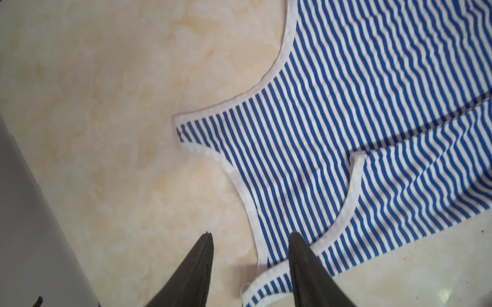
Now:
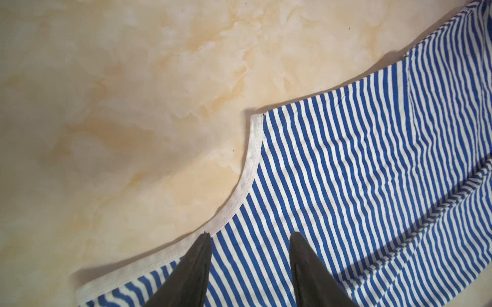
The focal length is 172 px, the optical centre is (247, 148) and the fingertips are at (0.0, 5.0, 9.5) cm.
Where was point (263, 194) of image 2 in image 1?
[298, 63]
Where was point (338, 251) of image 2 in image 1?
[372, 120]
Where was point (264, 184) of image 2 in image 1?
[299, 55]
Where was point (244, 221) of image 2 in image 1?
[282, 82]
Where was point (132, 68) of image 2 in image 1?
out of view
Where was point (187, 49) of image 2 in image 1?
out of view
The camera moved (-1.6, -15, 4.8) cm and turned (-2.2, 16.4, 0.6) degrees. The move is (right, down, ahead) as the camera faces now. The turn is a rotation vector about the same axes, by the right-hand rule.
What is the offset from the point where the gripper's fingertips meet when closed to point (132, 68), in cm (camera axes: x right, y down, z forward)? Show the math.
Same point in image 1: out of view, so can't triangulate
Depth by eye ≈ 14.2 cm
Right of the camera ≈ -9.5 cm
Down from the camera ≈ -6.2 cm
From the fingertips = (right, down, depth) - fingertips = (-9.5, -6.2, 14.2) - (0.0, 5.0, 9.5) = (-9.5, -11.2, 4.7) cm
Between the fingers? no
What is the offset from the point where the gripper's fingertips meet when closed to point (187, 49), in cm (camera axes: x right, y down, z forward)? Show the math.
Same point in image 1: out of view, so can't triangulate
Depth by eye ≈ 14.9 cm
Right of the camera ≈ -5.1 cm
Down from the camera ≈ -8.0 cm
From the fingertips = (right, down, depth) - fingertips = (-5.1, -8.0, 14.9) - (0.0, 5.0, 9.5) = (-5.1, -13.0, 5.4) cm
Between the fingers? no
